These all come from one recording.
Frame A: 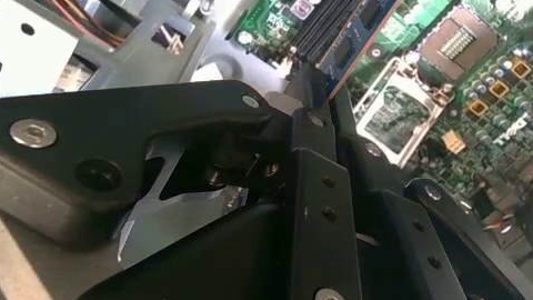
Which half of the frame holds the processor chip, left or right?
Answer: right
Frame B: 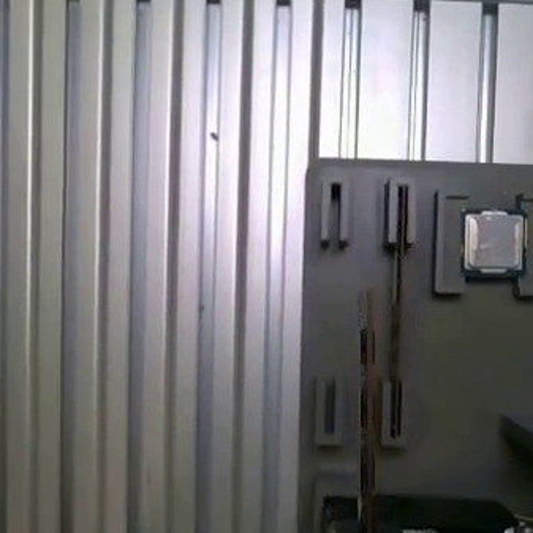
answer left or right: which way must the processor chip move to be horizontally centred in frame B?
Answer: left
